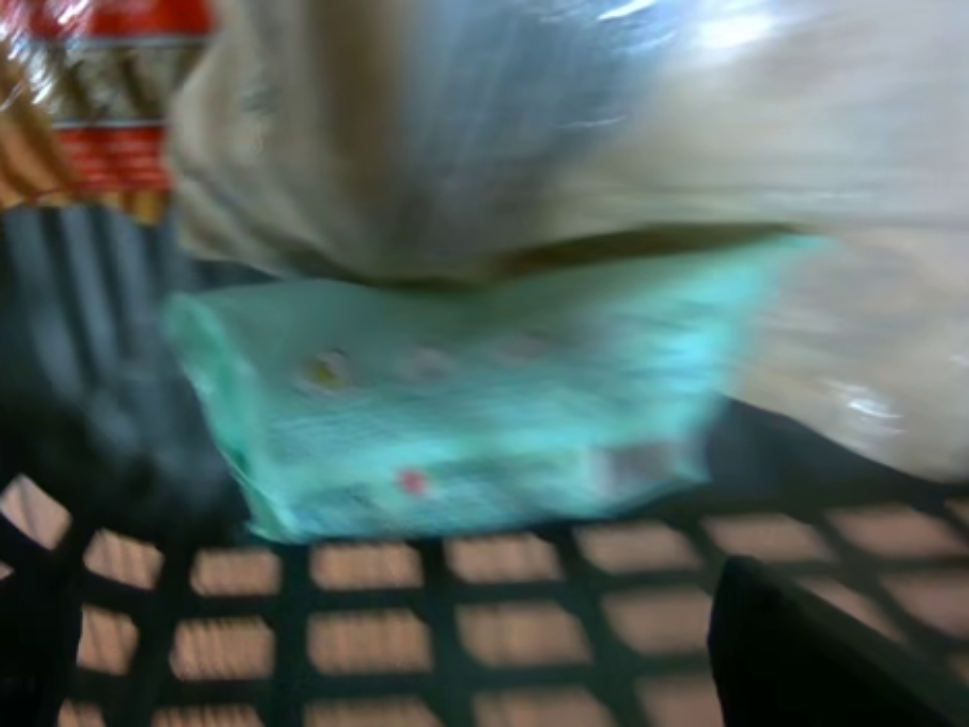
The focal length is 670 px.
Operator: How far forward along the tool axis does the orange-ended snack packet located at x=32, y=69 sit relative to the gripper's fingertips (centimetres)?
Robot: Approx. 6.7 cm.
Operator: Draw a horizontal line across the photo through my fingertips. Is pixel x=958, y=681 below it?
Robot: Yes.
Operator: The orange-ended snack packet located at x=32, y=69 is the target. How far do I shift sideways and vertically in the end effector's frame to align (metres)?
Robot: To center the orange-ended snack packet located at x=32, y=69 on the tool axis, the gripper moves 0.067 m left and 0.066 m up.
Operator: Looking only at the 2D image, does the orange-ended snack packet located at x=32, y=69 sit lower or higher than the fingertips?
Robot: In the 2D image, the orange-ended snack packet located at x=32, y=69 appears higher than the fingertips.
